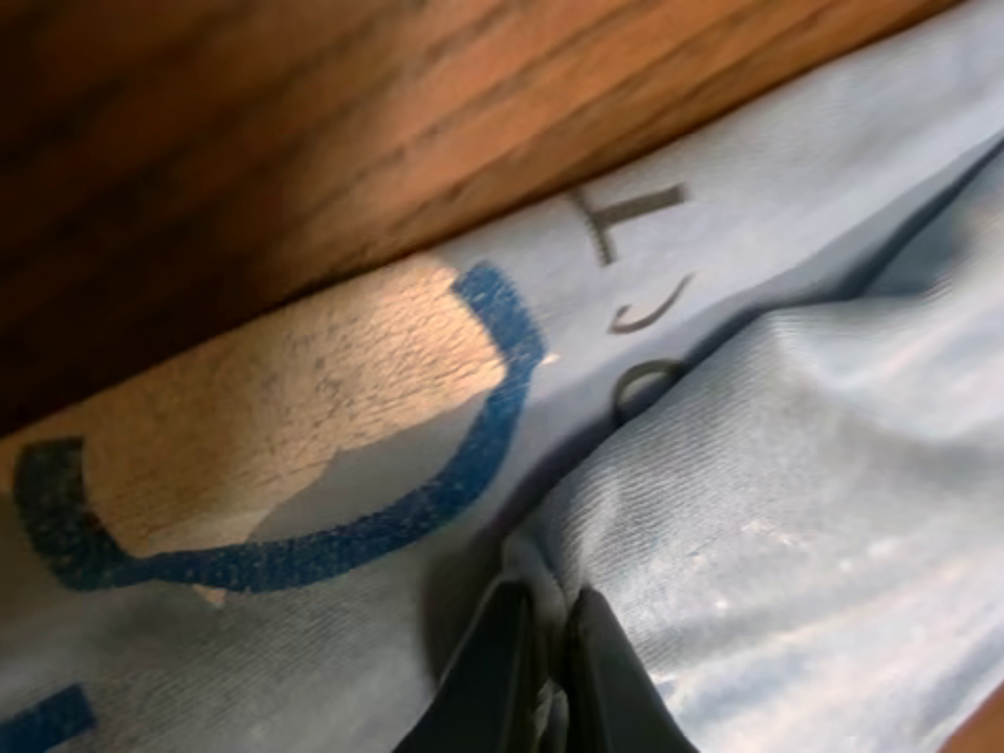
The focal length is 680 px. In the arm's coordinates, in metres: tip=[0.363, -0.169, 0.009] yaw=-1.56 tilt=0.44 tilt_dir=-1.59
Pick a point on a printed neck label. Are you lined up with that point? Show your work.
Printed neck label: pixel (300, 440)
Going straight down, the gripper lands at: (509, 556)
Offset right in the picture ≈ -0.028 m
Offset up in the picture ≈ 0.027 m
Picture right, in the arm's axes = (cos(yaw), sin(yaw)) = (cos(-1.56), sin(-1.56)) = (0.011, -1.000)
Picture up, in the arm's axes = (-sin(yaw), cos(yaw)) = (1.000, 0.011)
Move = offset right × picture right + offset up × picture up = -0.028 × (0.011, -1.000) + 0.027 × (1.000, 0.011) = (0.027, 0.028) m
New position = tip + move = (0.363, -0.169) + (0.027, 0.028) = (0.390, -0.141) m
Length of the move = √(0.027² + 0.028²) = 0.039 m
Lined up (within 0.02 m)? 0.039 ≥ 0.02, so no
